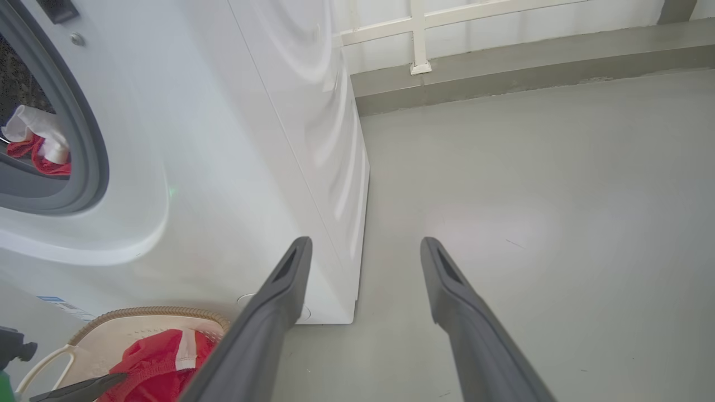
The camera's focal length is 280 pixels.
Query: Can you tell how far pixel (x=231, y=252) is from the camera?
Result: 31.5 centimeters
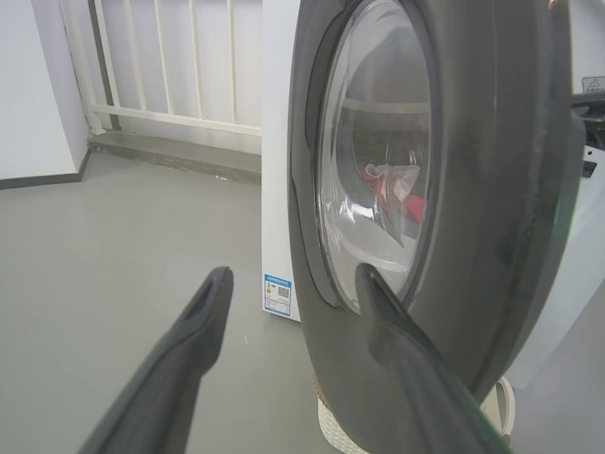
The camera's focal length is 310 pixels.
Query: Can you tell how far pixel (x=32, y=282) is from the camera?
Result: 75.1 centimeters
